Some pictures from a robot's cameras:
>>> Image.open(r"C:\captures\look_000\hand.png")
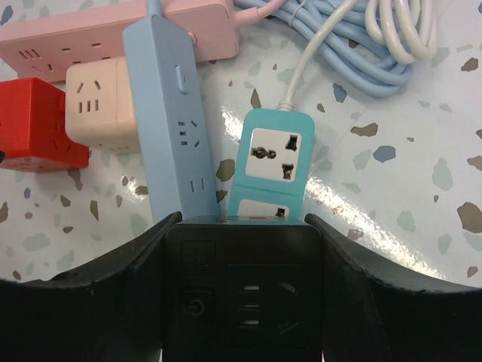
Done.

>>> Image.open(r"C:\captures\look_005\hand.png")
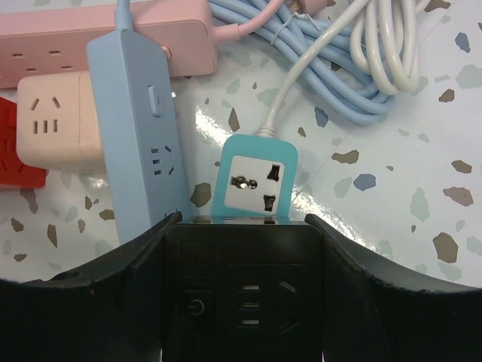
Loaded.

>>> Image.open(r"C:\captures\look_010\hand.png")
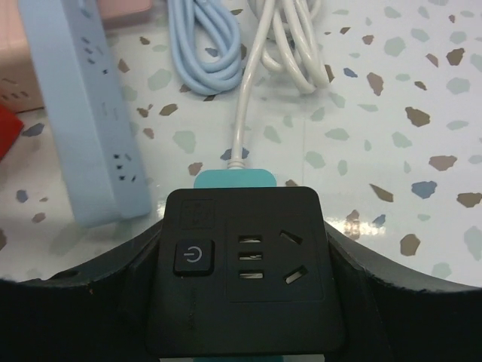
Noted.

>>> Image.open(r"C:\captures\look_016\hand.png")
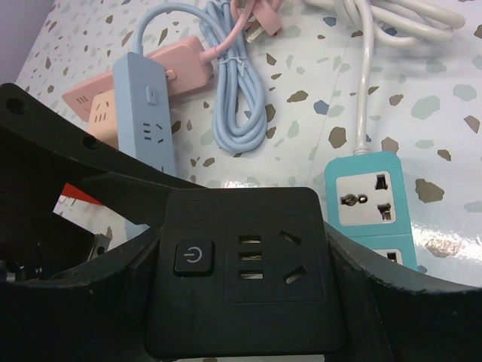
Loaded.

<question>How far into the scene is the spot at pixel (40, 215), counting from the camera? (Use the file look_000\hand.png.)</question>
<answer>Roughly 265mm from the viewpoint.</answer>
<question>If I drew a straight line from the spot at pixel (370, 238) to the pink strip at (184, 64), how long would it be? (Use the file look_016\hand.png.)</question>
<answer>It's about 227mm.</answer>
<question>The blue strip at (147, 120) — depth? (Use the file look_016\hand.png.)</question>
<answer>Its depth is about 265mm.</answer>
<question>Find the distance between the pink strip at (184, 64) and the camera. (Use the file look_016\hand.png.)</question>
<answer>Somewhere near 285mm.</answer>
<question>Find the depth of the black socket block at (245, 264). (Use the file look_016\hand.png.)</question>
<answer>Its depth is about 96mm.</answer>
